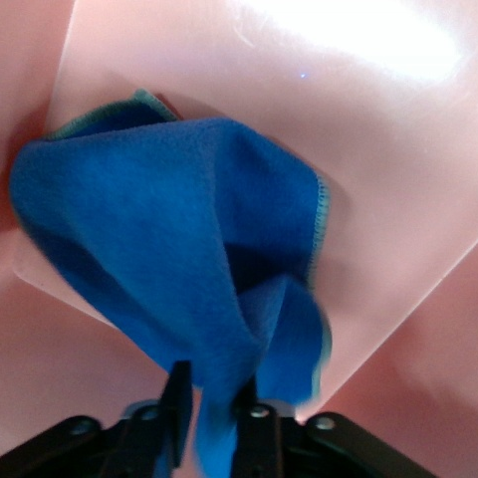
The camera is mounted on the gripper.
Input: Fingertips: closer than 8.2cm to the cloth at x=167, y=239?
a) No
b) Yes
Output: b
